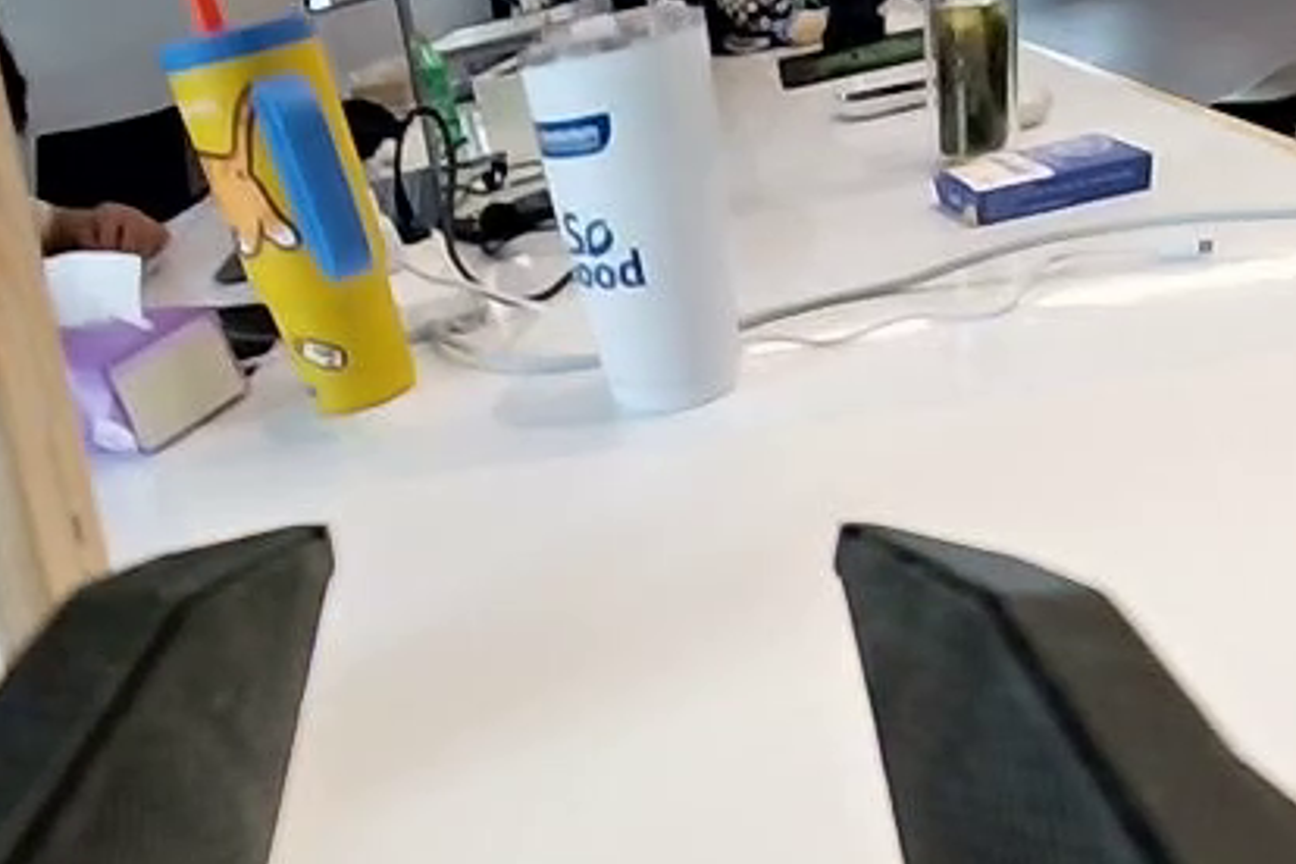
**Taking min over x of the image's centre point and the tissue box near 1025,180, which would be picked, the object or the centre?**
The centre.

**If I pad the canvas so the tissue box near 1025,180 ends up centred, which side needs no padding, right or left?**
Left.

